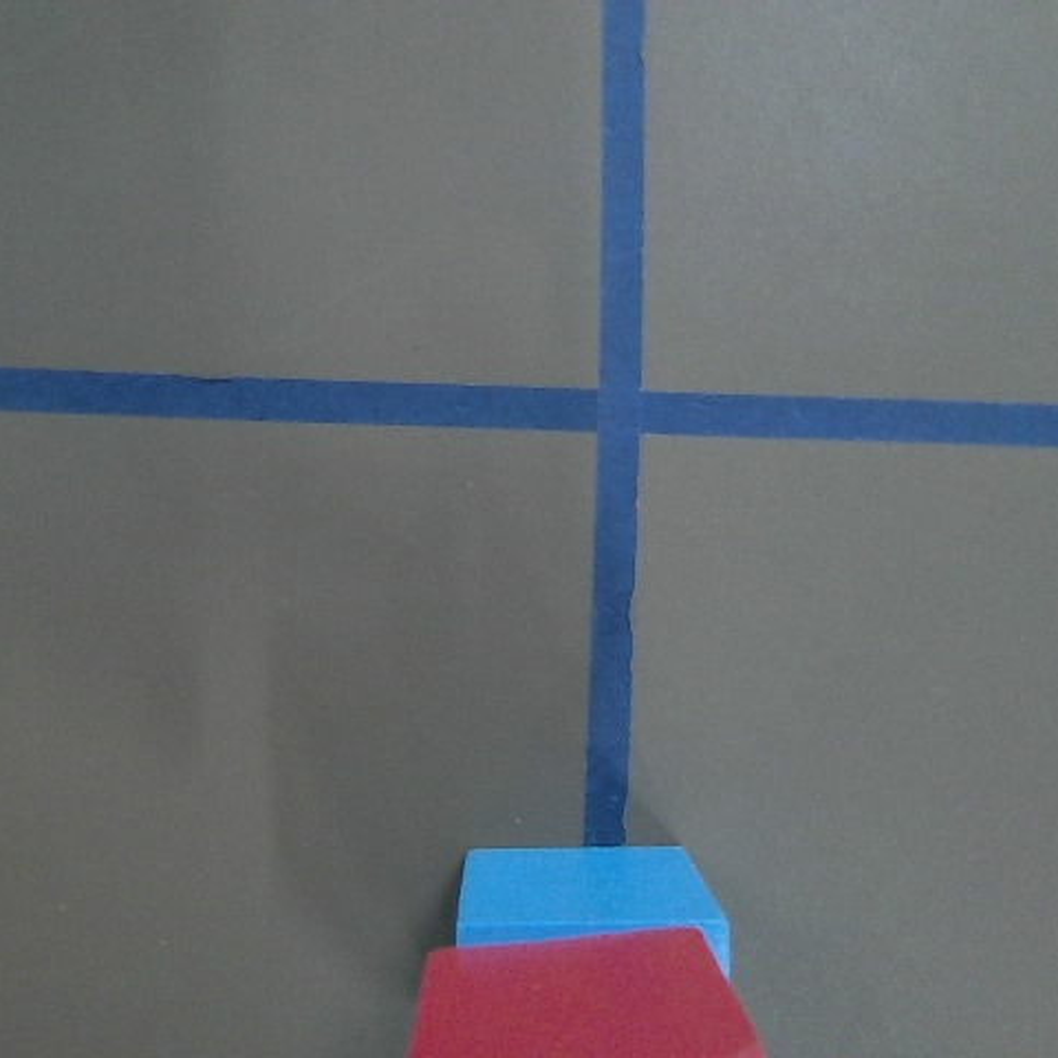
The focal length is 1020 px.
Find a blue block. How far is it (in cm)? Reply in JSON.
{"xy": [497, 909], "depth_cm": 20.1}
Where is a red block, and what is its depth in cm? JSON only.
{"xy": [649, 992], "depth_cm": 15.9}
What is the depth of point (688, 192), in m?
0.238
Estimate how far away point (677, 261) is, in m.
0.238
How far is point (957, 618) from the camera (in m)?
0.238
